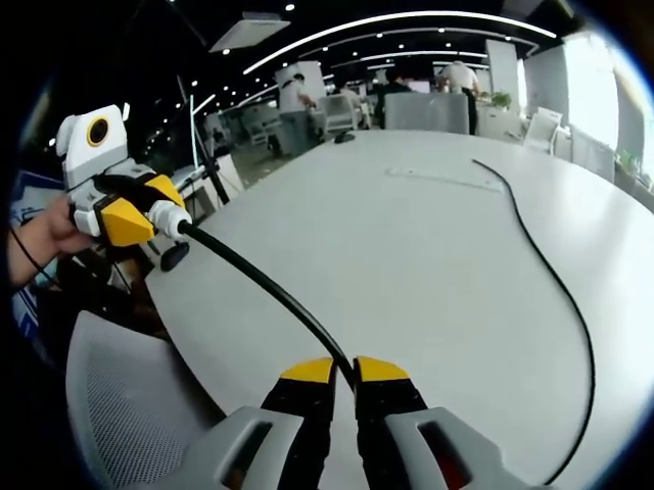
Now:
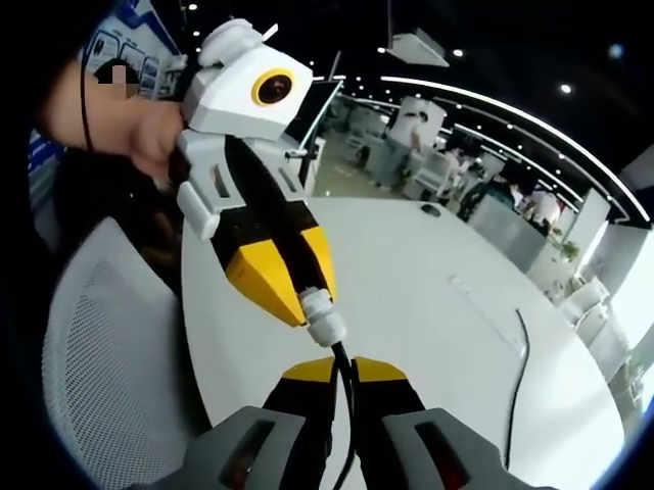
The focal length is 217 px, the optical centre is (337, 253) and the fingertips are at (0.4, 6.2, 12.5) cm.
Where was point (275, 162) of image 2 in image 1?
[128, 169]
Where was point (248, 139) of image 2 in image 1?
[106, 170]
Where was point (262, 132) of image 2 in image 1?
[111, 160]
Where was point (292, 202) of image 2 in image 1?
[140, 176]
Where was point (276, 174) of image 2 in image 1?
[128, 172]
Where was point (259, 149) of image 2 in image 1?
[115, 170]
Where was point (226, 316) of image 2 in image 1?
[204, 322]
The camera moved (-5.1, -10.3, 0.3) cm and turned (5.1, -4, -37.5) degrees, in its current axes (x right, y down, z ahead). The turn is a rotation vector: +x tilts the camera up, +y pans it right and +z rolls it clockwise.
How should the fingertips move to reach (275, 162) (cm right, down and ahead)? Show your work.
In image 1: (128, 169)
Lens distortion: too large to triangulate
Estimated depth ~ 14.1 cm
Right of the camera ~ -4.4 cm
Down from the camera ~ -6.5 cm
From the fingertips = (right, down, depth) - fingertips = (-4.4, -6.5, 14.1) - (0.4, 6.2, 12.5) = (-4.8, -12.7, 1.6) cm
Between the fingers? no
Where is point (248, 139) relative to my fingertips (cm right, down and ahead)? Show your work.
In image 1: (106, 170)
Lens distortion: too large to triangulate
Estimated depth ~ 13.2 cm
Right of the camera ~ -6.4 cm
Down from the camera ~ -8.3 cm
From the fingertips = (right, down, depth) - fingertips = (-6.4, -8.3, 13.2) - (0.4, 6.2, 12.5) = (-6.8, -14.5, 0.7) cm
Between the fingers? no
